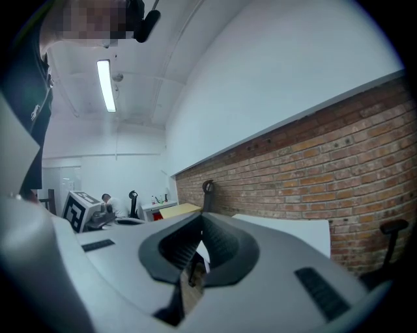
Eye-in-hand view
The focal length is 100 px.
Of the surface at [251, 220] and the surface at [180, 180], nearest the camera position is the surface at [251, 220].
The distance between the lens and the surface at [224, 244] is 7.1 cm.
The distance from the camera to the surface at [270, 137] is 67.5 cm.
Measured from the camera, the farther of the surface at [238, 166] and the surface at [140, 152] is the surface at [140, 152].
